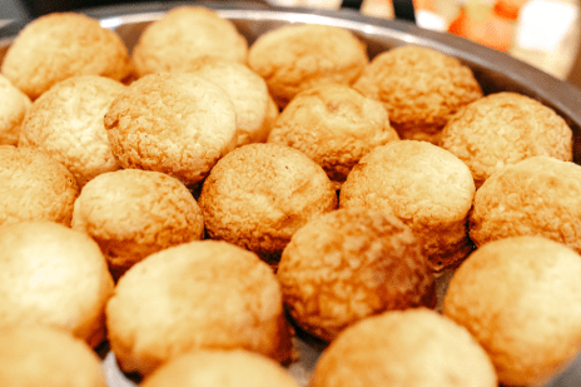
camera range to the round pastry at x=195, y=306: 0.31 meters
